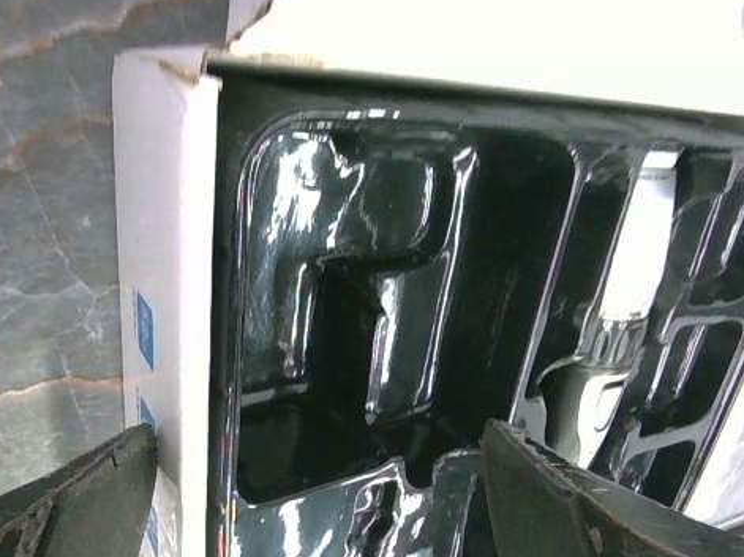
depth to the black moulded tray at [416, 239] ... 203mm
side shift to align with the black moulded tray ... right by 32mm
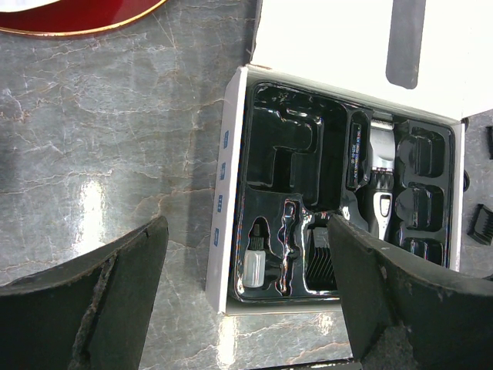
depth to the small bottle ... 259mm
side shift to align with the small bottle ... right by 5mm
